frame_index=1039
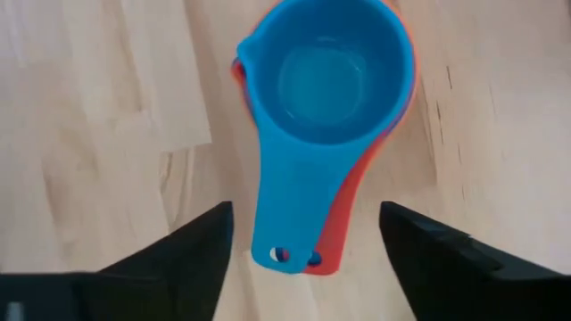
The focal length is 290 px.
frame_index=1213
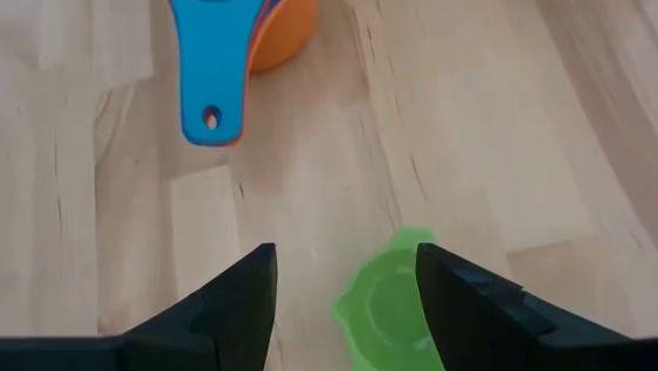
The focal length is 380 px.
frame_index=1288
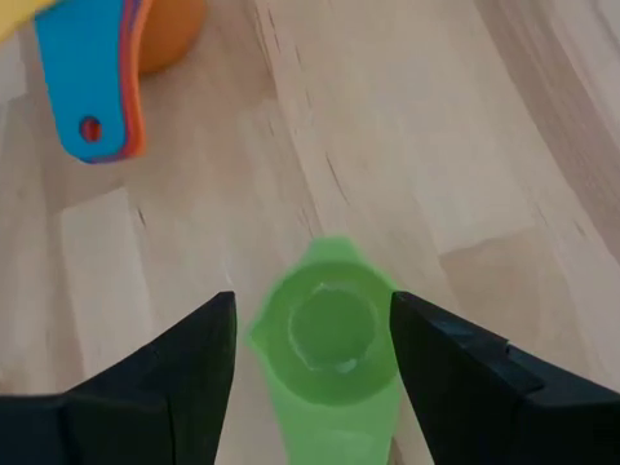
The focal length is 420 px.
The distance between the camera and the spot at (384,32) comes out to 22.0 cm.
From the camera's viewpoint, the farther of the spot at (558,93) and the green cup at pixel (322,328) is the spot at (558,93).
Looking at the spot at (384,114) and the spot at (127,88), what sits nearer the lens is the spot at (127,88).
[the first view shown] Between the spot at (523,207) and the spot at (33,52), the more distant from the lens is the spot at (33,52).
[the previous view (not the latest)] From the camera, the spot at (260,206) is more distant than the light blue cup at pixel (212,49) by 3.5 cm.
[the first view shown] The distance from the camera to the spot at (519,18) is 17.1 cm.
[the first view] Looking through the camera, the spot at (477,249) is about 6.8 cm away.
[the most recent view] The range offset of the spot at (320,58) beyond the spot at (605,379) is 4.1 cm.
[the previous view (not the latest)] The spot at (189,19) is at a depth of 18.2 cm.
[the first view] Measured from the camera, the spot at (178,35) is 19.7 cm away.
